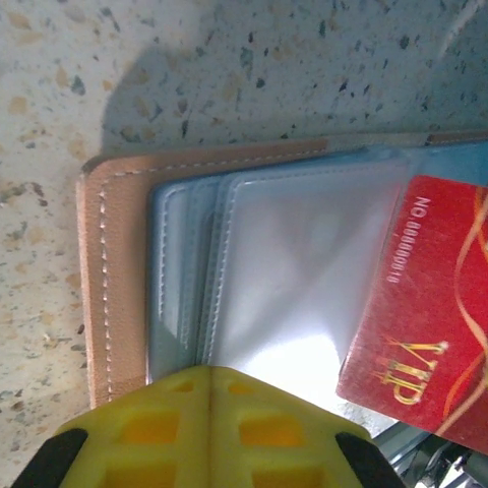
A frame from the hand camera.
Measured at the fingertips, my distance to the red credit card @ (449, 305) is 0.070 m.
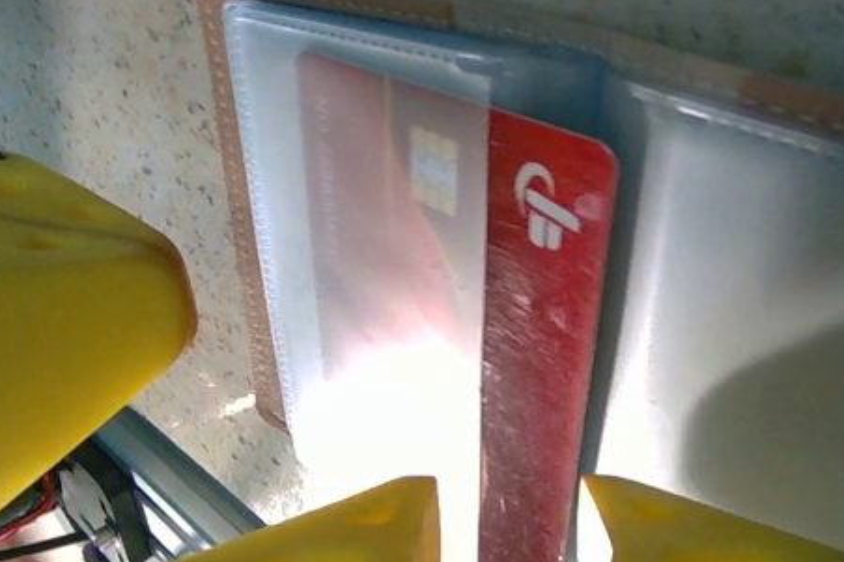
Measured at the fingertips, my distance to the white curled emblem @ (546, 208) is 0.039 m.
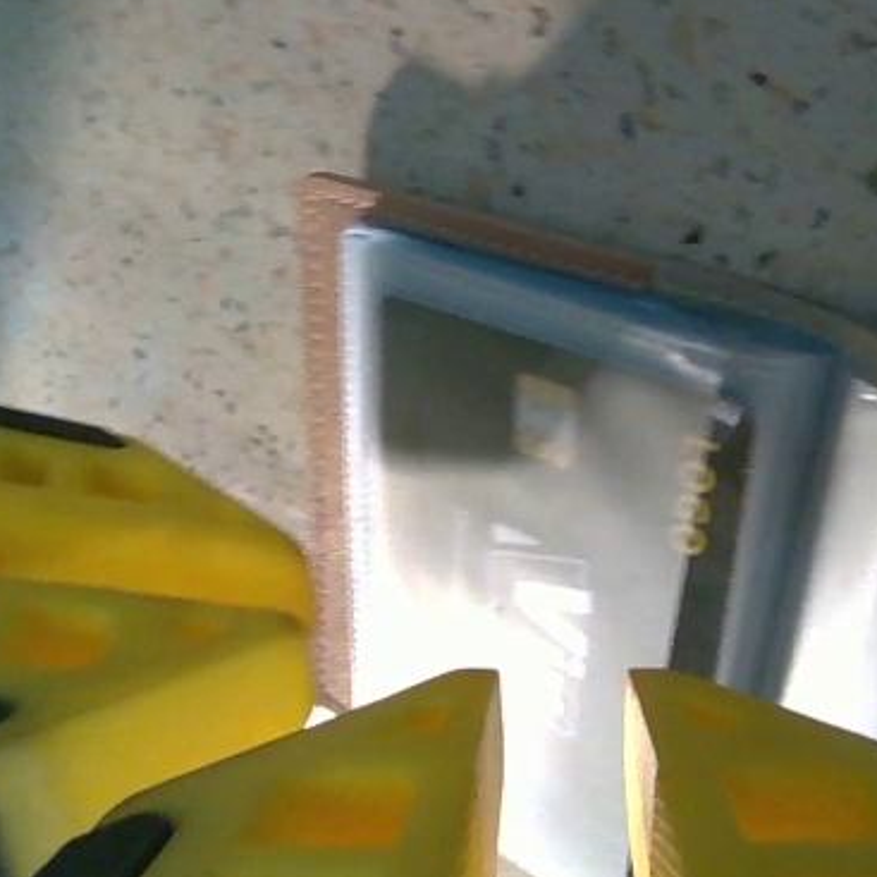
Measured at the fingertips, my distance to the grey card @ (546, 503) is 0.031 m.
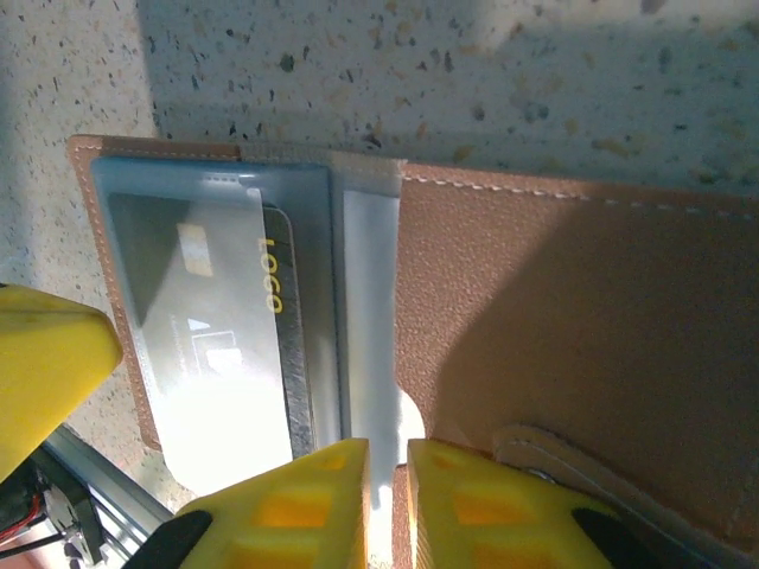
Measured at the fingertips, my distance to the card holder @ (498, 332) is 0.037 m.
